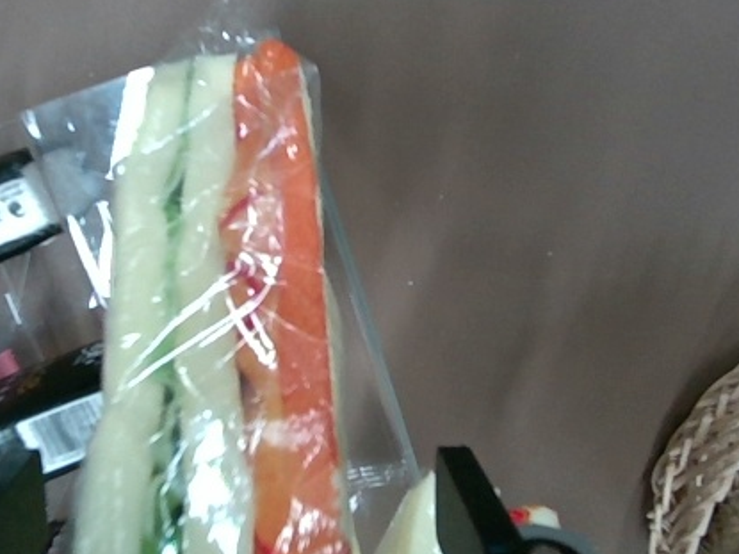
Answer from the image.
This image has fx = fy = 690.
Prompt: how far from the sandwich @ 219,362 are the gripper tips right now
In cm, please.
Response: 3 cm

